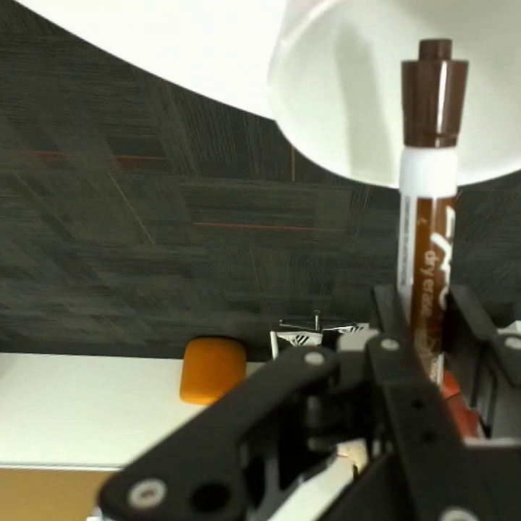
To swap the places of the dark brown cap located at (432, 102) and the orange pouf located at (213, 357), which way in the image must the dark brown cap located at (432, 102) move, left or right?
Left
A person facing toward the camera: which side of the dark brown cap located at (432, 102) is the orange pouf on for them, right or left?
Right
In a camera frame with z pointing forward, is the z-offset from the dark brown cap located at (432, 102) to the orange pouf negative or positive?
Positive
